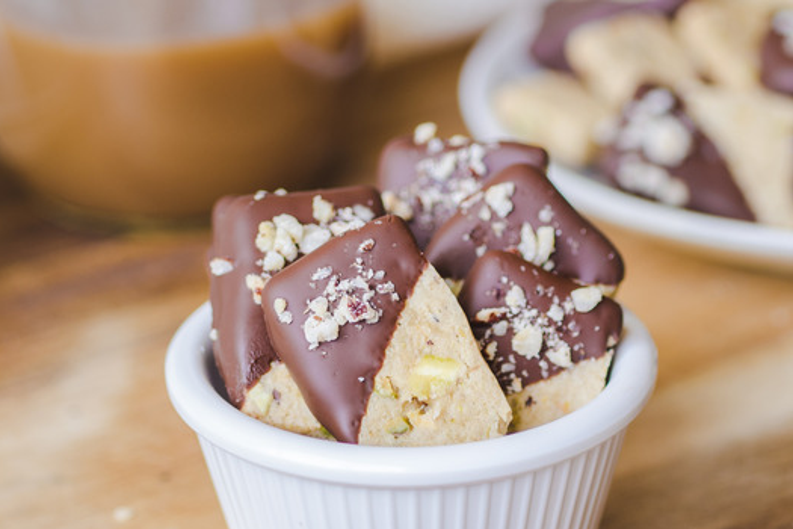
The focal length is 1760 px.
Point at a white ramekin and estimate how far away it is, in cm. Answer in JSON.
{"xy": [410, 504], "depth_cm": 26.6}
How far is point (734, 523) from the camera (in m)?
0.324
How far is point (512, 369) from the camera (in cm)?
27.6
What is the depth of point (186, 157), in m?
0.402
